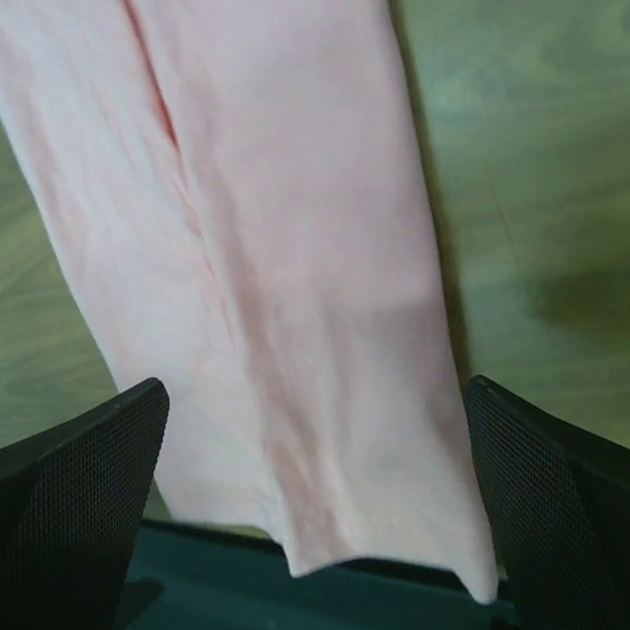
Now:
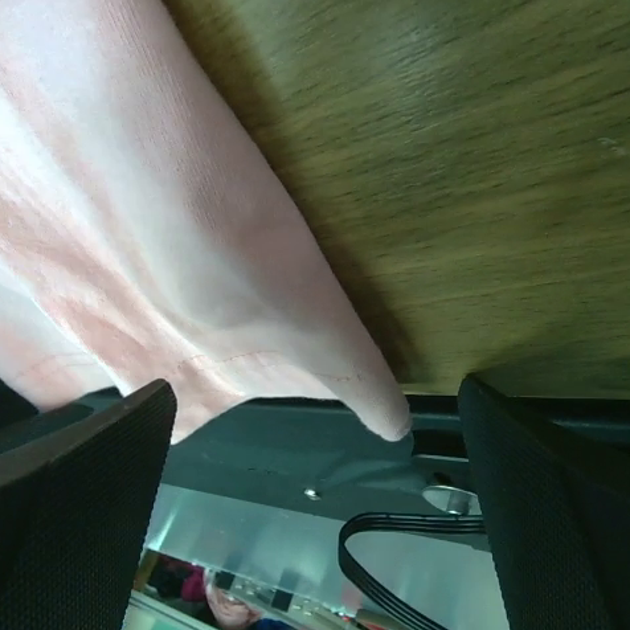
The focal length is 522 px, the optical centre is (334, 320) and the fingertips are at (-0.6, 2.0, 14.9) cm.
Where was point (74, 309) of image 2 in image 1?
[279, 451]
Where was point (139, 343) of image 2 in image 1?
[307, 486]
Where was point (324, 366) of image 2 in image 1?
[446, 525]
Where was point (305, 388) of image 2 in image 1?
[418, 550]
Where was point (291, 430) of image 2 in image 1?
[378, 605]
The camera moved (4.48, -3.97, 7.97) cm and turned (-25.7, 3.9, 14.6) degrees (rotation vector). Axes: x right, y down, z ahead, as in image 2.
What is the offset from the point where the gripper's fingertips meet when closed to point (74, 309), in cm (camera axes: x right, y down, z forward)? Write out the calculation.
Same point in image 1: (279, 451)
Lens distortion: small
Corrected for the turn = (279, 451) rotated by (25.7, -3.9, -14.6) degrees = (248, 230)
Parallax in x = 248 - 74 = 174 px
Pixels from centre = 248 - 334 = -86 px
Depth = (focal length * move right - pixels from centre * move ahead) / parallax = (522 * 4.48 - (-86) * 7.97) / 174 = (2338.56 - (-685.42)) / 174 = 3023.98 / 174 = 17.4 cm
Right of the camera = (x - centre x) * depth / focal length = (74 - 334) * 17.4 / 522 = -8.7 cm
Down from the camera = (y - centre y) * depth / focal length = (309 - 320) * 17.4 / 522 = -0.4 cm
Offset = (right, down, depth) - fingertips = (-8.7, -0.4, 17.4) - (-0.6, 2.0, 14.9) = (-8.1, -2.4, 2.5) cm
Between the fingers? no
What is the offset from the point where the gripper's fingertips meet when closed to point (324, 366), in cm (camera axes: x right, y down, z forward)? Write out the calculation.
Same point in image 1: (446, 525)
Lens distortion: small
Corrected for the turn = (446, 525) rotated by (25.7, -3.9, -14.6) degrees = (420, 255)
Parallax in y = 255 - 366 = -111 px
Pixels from centre = 255 - 320 = -65 px
Depth = (focal length * move down - pixels from centre * move ahead) / parallax = (522 * (-3.97) - (-65) * 7.97) / (-111) = (-2072.34 - (-518.05)) / (-111) = -1554.29 / (-111) = 14.0 cm
Right of the camera = (x - centre x) * depth / focal length = (324 - 334) * 14.0 / 522 = -0.3 cm
Down from the camera = (y - centre y) * depth / focal length = (366 - 320) * 14.0 / 522 = 1.2 cm
Offset = (right, down, depth) - fingertips = (-0.3, 1.2, 14.0) - (-0.6, 2.0, 14.9) = (0.3, -0.8, -0.9) cm
Between the fingers? maybe
